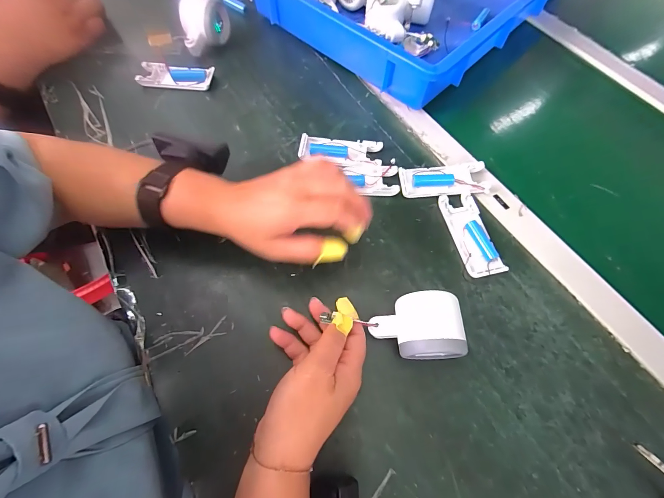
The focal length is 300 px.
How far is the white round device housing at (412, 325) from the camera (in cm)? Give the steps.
Opposite edges: (368, 328), (464, 328)
Physical span ≈ 9.0 cm
Span in pixels = 464 - 368 = 96 px
Distance = focal length * physical span / span in pixels = 300 * 9.0 / 96 = 28.1 cm
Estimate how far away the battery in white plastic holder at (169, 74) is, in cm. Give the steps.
Opposite edges: (136, 75), (212, 81)
Physical span ≈ 11.3 cm
Span in pixels = sqrt((212 - 136)^2 + (81 - 75)^2) = 76 px
Distance = focal length * physical span / span in pixels = 300 * 11.3 / 76 = 44.6 cm
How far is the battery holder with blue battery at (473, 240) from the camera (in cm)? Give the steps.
Opposite edges: (445, 195), (486, 276)
Physical span ≈ 10.5 cm
Span in pixels = sqrt((486 - 445)^2 + (276 - 195)^2) = 91 px
Distance = focal length * physical span / span in pixels = 300 * 10.5 / 91 = 34.6 cm
